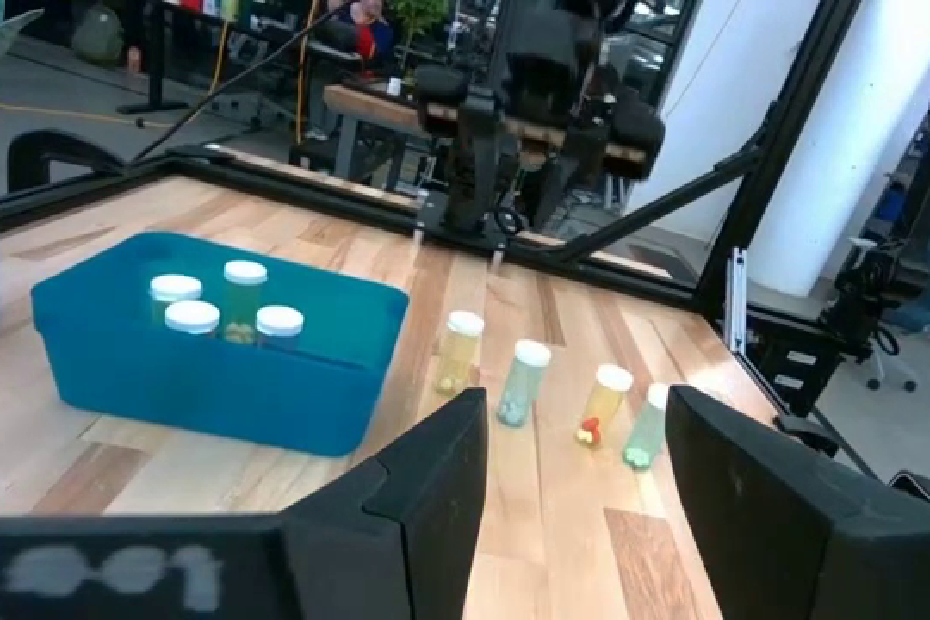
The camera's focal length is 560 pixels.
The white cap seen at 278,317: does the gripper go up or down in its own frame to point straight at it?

down

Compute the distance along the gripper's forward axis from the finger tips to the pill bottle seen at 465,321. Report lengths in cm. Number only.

30.1

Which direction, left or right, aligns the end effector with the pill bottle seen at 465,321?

left

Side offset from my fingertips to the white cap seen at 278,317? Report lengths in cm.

left: 16.6

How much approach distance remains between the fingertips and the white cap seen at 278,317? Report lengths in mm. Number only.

221

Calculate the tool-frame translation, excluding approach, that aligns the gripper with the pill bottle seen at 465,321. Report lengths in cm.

left: 6.2; down: 9.4

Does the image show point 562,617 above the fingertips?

no

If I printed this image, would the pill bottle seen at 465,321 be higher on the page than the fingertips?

yes

